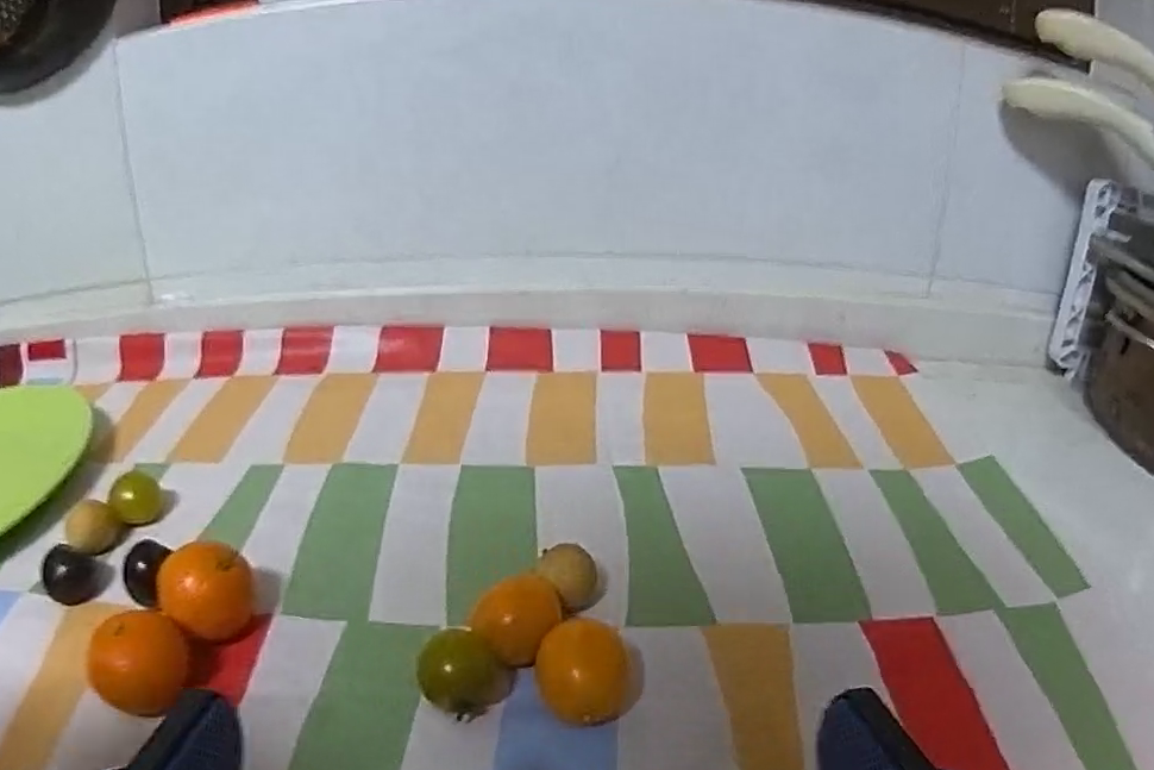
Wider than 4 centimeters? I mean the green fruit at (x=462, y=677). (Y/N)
N.
